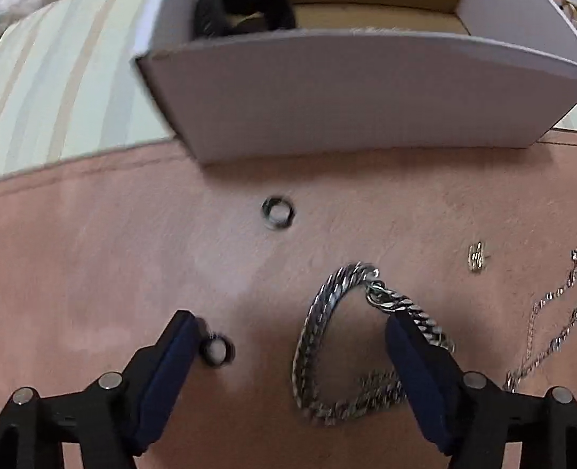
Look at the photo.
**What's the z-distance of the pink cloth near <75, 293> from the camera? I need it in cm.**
Approximately 12.8 cm.

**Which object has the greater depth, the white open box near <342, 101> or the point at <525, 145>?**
The point at <525, 145>.

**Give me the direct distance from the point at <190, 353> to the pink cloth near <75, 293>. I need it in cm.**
Approximately 7.2 cm.

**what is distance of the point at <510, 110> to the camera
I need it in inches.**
Approximately 4.4 in.

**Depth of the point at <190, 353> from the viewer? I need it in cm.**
Approximately 10.2 cm.

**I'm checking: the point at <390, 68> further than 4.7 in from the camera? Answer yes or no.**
No.

